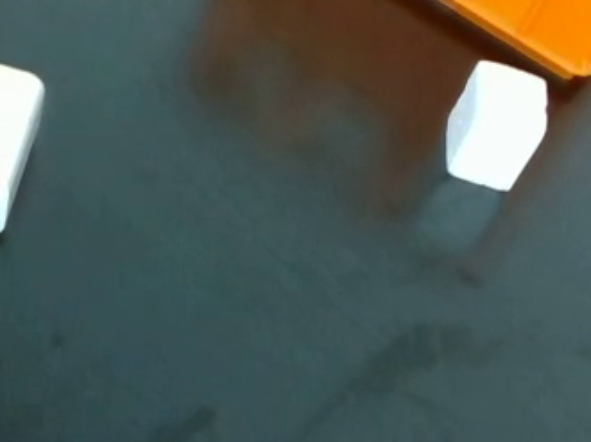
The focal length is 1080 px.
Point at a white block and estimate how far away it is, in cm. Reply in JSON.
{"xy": [496, 124], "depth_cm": 40.6}
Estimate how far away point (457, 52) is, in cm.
47.2
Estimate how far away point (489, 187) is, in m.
0.421
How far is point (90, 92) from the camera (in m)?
0.399
